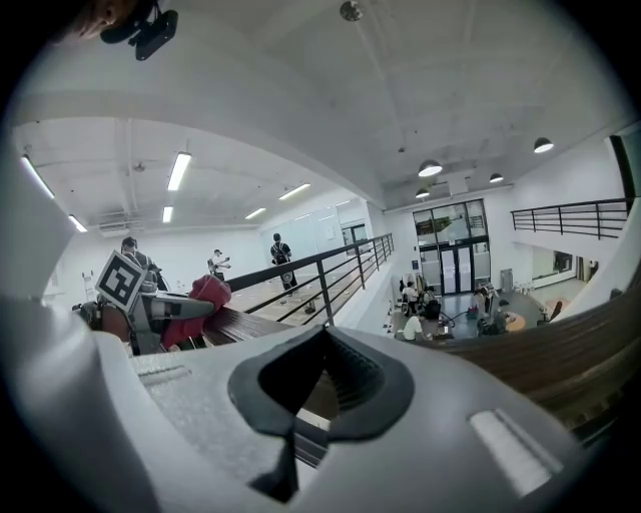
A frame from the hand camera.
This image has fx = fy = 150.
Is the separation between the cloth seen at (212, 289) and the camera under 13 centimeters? no
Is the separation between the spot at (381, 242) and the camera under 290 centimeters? no
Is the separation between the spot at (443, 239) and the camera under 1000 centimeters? yes
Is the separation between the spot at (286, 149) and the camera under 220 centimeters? yes
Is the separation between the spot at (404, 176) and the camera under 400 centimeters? no
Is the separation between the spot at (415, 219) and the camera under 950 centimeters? yes
